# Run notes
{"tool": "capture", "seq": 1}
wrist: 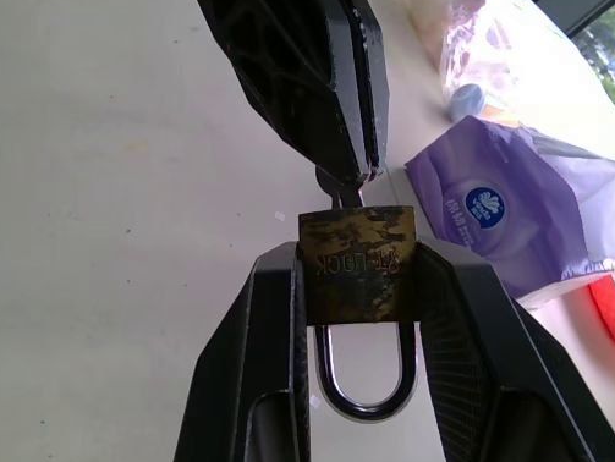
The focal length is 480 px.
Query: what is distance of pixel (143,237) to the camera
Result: The z-distance from the camera to pixel (143,237) is 19.8 centimetres.
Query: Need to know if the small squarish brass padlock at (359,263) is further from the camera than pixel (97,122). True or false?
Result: False
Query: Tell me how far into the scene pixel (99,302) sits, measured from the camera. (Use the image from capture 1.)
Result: Measured from the camera, pixel (99,302) is 17.3 centimetres away.
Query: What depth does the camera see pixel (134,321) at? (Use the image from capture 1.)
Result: The z-distance from the camera to pixel (134,321) is 17.8 centimetres.
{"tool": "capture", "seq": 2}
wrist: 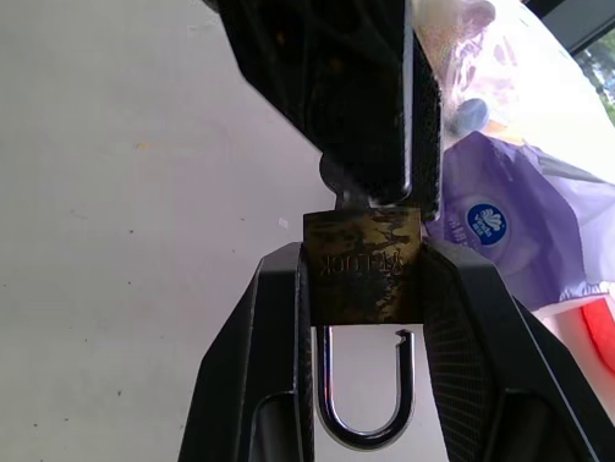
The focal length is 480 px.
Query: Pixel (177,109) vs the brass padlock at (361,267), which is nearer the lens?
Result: Of the two, pixel (177,109) and the brass padlock at (361,267), the one nearest the camera is the brass padlock at (361,267).
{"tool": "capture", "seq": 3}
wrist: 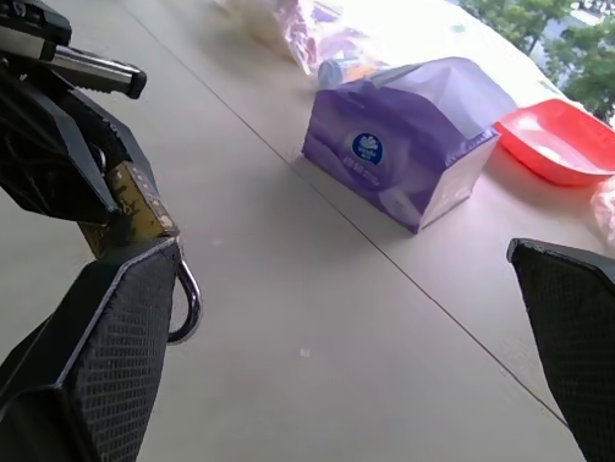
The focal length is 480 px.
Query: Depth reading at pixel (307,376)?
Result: The picture puts pixel (307,376) at a depth of 26.3 centimetres.
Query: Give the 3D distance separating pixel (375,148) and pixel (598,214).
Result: The distance of pixel (375,148) from pixel (598,214) is about 24.1 centimetres.
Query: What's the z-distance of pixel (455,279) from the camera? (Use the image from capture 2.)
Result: The estimated depth of pixel (455,279) from the camera is 7.6 centimetres.
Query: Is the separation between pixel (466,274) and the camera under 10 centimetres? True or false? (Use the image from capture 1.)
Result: True
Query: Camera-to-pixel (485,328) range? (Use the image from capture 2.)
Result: The distance between the lens and pixel (485,328) is 6.7 centimetres.
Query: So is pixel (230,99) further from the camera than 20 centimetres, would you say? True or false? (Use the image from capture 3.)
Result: True
